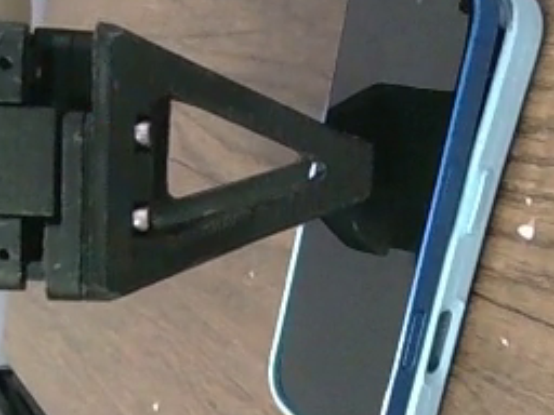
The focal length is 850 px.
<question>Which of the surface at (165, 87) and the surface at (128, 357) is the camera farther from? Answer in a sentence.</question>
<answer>As for the surface at (165, 87) and the surface at (128, 357), the farther away is the surface at (128, 357).</answer>
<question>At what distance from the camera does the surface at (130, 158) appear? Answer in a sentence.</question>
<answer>Seen from the camera, the surface at (130, 158) lies at a depth of 20.9 cm.</answer>
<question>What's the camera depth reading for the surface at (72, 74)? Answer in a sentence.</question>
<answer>From the viewpoint of this photo, the surface at (72, 74) is 22.1 cm away.</answer>
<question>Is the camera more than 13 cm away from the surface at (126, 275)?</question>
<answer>yes</answer>
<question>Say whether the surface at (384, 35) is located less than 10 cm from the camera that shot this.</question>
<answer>no</answer>
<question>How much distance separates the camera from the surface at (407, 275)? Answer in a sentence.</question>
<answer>The surface at (407, 275) sits 23.2 cm from the camera.</answer>
